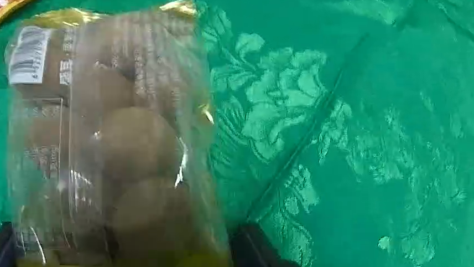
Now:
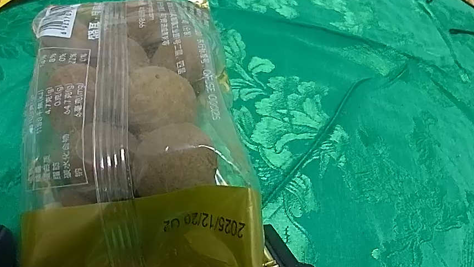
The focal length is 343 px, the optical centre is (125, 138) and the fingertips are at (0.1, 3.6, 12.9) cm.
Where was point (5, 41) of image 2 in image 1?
out of view
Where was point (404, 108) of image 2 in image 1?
[415, 60]
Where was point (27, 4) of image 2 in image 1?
[12, 22]
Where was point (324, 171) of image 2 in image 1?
[325, 156]
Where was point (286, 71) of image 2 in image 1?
[277, 44]
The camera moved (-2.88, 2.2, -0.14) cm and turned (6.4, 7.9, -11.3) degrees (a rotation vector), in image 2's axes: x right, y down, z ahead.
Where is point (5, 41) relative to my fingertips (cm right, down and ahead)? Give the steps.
In image 1: out of view, so can't triangulate
Depth by eye ~ 20.6 cm
Right of the camera ~ -7.8 cm
Down from the camera ~ -6.3 cm
From the fingertips = (right, down, depth) - fingertips = (-7.8, -6.3, 20.6) - (0.1, 3.6, 12.9) = (-7.9, -9.9, 7.7) cm
Between the fingers? no
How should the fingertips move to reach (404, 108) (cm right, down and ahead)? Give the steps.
In image 1: (415, 60)
Lens distortion: large, but it mostly cancels out here
Without the rotation = (415, 60) rotated by (-6.4, -7.9, 11.3) degrees = (345, 152)
Shift in x = 345 - 404 = -59 px
Pixels from centre = 345 - 125 = 220 px
Depth = (focal length * move right - pixels from centre * move ahead) / shift = (343 * (-2.88) - 220 * (-0.14)) / (-59) = (-987.84 - (-30.8)) / (-59) = -957.04 / (-59) = 16.2 cm
Right of the camera ~ 17.5 cm
Down from the camera ~ -1.9 cm
From the fingertips = (right, down, depth) - fingertips = (17.5, -1.9, 16.2) - (0.1, 3.6, 12.9) = (17.4, -5.5, 3.3) cm
Between the fingers? no
